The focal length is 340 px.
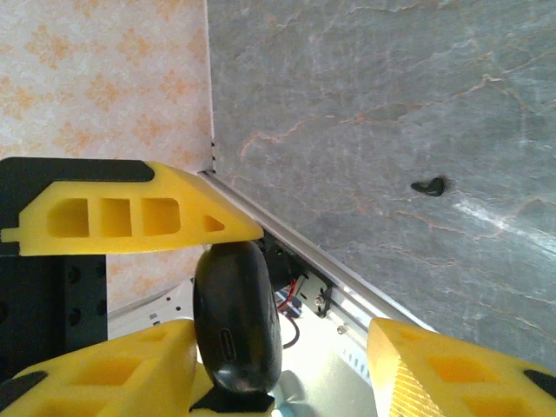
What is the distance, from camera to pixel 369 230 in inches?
15.02

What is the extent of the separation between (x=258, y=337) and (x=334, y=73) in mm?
330

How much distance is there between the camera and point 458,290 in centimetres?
31.2

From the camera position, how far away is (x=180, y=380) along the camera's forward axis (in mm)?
79

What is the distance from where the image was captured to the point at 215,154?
2.125 ft

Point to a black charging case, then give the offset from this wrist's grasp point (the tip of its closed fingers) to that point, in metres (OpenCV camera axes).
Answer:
(234, 321), offset (-0.012, -0.005, -0.005)

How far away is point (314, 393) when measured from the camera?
0.587m

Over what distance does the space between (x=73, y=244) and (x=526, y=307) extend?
1.033 feet

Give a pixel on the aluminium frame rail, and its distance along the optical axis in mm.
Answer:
(347, 287), 440 mm

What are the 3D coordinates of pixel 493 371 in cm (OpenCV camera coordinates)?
(4.0, 3.1, 6.3)

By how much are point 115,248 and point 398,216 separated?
0.989 ft

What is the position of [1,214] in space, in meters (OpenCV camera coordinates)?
(-0.071, 0.002, 0.085)

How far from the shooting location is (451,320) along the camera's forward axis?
1.071 feet

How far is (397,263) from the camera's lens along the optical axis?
1.187 ft

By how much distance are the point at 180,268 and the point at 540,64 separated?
0.760m

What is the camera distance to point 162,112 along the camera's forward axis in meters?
0.641

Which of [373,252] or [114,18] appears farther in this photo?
[114,18]

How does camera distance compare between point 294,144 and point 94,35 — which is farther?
point 94,35

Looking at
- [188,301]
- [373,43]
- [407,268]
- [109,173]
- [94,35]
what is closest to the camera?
[109,173]
